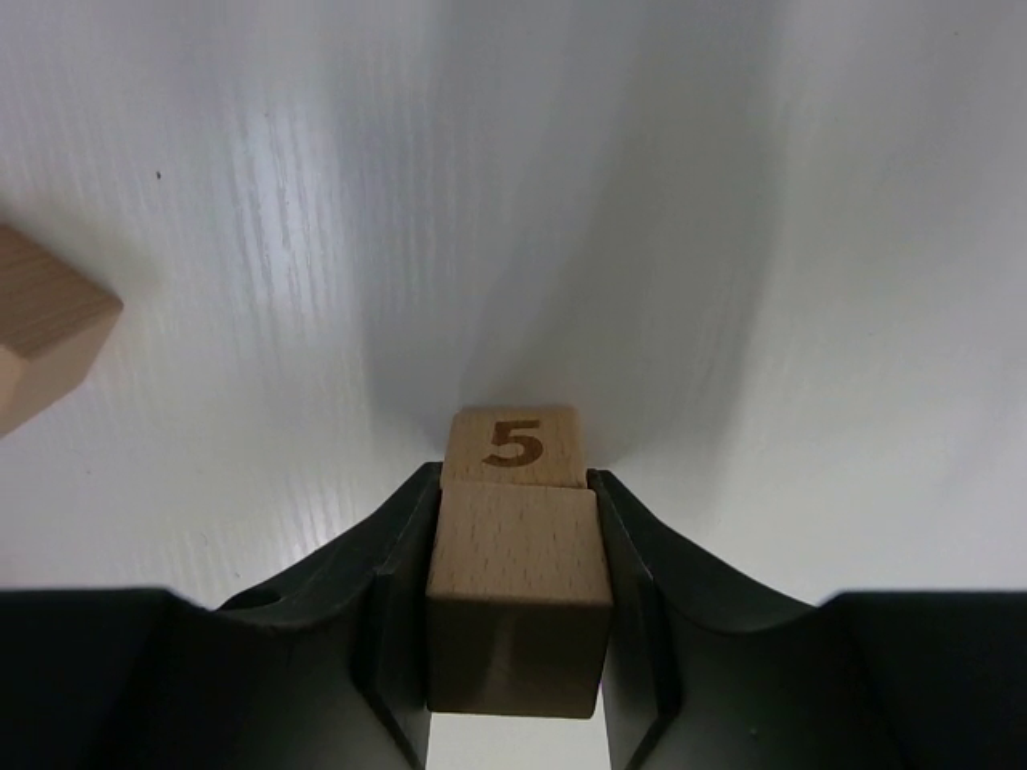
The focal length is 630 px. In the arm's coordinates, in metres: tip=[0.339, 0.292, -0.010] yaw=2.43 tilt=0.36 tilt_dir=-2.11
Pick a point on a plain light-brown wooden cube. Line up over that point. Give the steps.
Plain light-brown wooden cube: pixel (519, 581)
Spot straight below the gripper: (513, 484)
Error right in the image: about 0.005 m
Error up in the image: about 0.016 m (measured in the arm's xy plane; from this camera angle, the point appears below the landing spot)
Image right, in the arm's axes = (cos(yaw), sin(yaw)) = (cos(2.43), sin(2.43)) = (-0.757, 0.653)
Image up, in the arm's axes = (-sin(yaw), cos(yaw)) = (-0.653, -0.757)
Move = error right * image right + error up * image up = 0.005 * (-0.757, 0.653) + 0.016 * (-0.653, -0.757) = (-0.014, -0.009) m
Target = tip + move = (0.339, 0.292) + (-0.014, -0.009) = (0.325, 0.283) m
Distance to move = sqrt((-0.014)^2 + (-0.009)^2) = 0.017 m
Lined up before the move (within 0.02 m)? 0.017 < 0.02, so yes
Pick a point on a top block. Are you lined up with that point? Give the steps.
Top block: pixel (530, 448)
Spot straight below the gripper: (513, 484)
Error right in the image: about 0.005 m
Error up in the image: about 0.016 m
Image right, in the arm's axes = (cos(yaw), sin(yaw)) = (cos(2.43), sin(2.43)) = (-0.757, 0.653)
Image up, in the arm's axes = (-sin(yaw), cos(yaw)) = (-0.653, -0.757)
Move = error right * image right + error up * image up = 0.005 * (-0.757, 0.653) + 0.016 * (-0.653, -0.757) = (-0.014, -0.009) m
Target = tip + move = (0.339, 0.292) + (-0.014, -0.009) = (0.325, 0.283) m
Distance to move = sqrt((-0.014)^2 + (-0.009)^2) = 0.017 m
Lined up (within 0.02 m)? 0.017 < 0.02, so yes
